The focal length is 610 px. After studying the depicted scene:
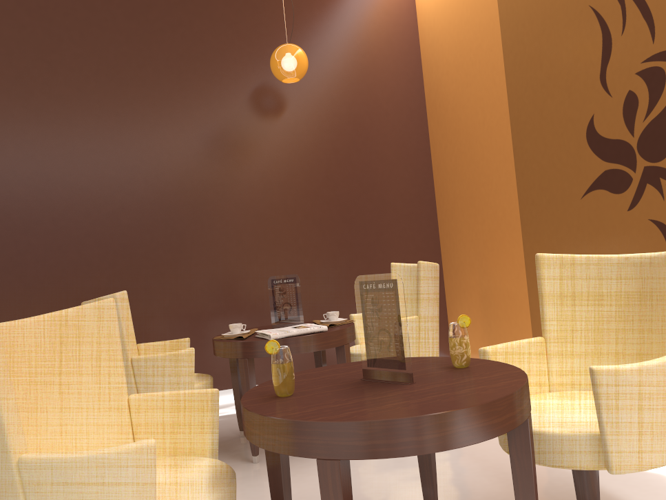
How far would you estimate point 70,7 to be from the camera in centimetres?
481

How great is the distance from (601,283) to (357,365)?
3.37ft

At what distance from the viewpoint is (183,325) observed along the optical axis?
4.98 metres

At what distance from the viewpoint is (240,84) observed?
5.21 meters

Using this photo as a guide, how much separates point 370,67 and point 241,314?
8.08 ft

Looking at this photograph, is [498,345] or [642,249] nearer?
[498,345]

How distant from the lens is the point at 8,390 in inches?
58.4

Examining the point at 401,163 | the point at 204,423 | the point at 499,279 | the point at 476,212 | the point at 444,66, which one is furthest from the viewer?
the point at 401,163

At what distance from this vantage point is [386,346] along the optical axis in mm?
1904

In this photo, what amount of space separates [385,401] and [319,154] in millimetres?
3916

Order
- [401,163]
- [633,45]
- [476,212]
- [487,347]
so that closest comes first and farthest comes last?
[487,347]
[633,45]
[476,212]
[401,163]

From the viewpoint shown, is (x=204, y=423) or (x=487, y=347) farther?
(x=487, y=347)

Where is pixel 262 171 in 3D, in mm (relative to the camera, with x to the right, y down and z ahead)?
(-607, -672, 5227)

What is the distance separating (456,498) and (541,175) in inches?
80.0

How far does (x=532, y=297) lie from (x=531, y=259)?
9.8 inches

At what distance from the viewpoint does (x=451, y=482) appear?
9.24ft

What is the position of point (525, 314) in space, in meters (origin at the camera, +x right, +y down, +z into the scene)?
(1.29, 0.43, 4.10)

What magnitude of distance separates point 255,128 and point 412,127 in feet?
4.65

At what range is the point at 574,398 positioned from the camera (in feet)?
7.53

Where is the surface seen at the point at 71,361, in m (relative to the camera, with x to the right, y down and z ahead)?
(-0.86, 0.37, 2.02)

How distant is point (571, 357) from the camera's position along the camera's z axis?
2.45 m

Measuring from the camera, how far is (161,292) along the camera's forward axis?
4938 millimetres

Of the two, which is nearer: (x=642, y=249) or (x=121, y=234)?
(x=642, y=249)
